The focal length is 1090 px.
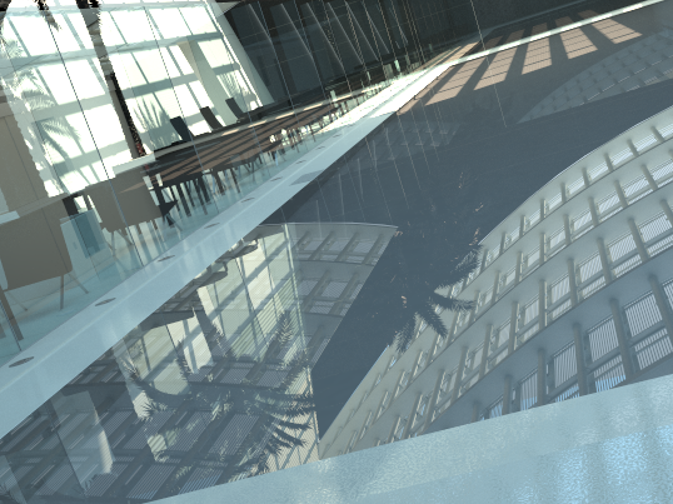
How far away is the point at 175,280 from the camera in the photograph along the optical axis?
10.3 metres

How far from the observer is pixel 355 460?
4.24 meters

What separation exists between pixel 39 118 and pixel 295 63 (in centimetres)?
1075

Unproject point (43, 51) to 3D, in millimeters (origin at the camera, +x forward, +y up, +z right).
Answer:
(10950, 1863, -2758)

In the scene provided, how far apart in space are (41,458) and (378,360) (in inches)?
73.1

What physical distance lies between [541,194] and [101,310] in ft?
12.9

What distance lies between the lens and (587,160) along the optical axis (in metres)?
9.60

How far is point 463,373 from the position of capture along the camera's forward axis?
4905 mm

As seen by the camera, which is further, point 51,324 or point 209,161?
point 209,161

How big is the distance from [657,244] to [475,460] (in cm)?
269

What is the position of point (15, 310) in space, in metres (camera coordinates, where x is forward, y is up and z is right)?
(9.04, -0.49, -2.57)

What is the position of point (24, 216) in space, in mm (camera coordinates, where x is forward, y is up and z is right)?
(9643, 273, -2633)

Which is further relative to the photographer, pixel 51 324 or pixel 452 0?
pixel 452 0

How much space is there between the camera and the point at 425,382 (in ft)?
16.3

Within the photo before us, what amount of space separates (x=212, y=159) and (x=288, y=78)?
5.58 meters

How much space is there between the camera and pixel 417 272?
7350mm

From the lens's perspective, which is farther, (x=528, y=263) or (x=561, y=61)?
(x=561, y=61)

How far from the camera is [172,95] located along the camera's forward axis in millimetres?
13982

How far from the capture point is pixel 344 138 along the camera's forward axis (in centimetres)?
2069

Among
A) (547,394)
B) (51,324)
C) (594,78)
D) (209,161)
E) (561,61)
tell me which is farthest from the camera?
(561,61)

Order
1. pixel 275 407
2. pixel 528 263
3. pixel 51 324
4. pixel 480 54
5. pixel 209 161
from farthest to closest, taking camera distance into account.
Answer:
1. pixel 480 54
2. pixel 209 161
3. pixel 51 324
4. pixel 528 263
5. pixel 275 407

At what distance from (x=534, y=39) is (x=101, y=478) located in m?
34.6

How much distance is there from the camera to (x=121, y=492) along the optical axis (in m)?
4.84
